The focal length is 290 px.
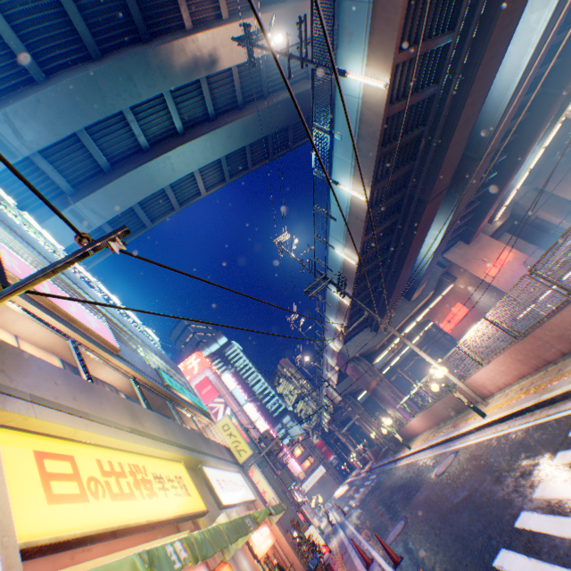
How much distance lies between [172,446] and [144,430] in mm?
1274

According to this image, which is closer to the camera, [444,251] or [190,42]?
[190,42]

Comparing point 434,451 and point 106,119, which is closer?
point 434,451

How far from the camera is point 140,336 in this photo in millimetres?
13305

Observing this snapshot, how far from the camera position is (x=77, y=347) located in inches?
259

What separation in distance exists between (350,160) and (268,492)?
2217cm

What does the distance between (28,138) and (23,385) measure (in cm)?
1743

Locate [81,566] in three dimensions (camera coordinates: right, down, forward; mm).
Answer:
(-2280, 3138, 3193)

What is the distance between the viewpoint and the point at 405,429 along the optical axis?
22.4 m

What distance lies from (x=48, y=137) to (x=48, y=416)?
58.8 ft

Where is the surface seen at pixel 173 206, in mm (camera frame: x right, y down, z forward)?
(-9658, -6810, 24625)

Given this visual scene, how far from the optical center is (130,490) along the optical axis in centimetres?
468

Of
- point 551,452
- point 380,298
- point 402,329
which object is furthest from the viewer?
point 402,329

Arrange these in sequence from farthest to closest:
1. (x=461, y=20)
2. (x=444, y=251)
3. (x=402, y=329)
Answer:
(x=444, y=251)
(x=402, y=329)
(x=461, y=20)

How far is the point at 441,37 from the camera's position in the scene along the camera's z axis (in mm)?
10367

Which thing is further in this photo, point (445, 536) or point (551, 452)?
point (445, 536)

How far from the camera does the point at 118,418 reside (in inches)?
224

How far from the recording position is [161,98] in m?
19.1

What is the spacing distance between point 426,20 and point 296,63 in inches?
691

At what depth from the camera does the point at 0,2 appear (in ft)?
42.8

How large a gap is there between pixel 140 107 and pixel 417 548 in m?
25.3

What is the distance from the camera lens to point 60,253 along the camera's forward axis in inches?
440

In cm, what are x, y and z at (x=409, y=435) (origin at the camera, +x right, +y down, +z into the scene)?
(979, 1182, 2245)
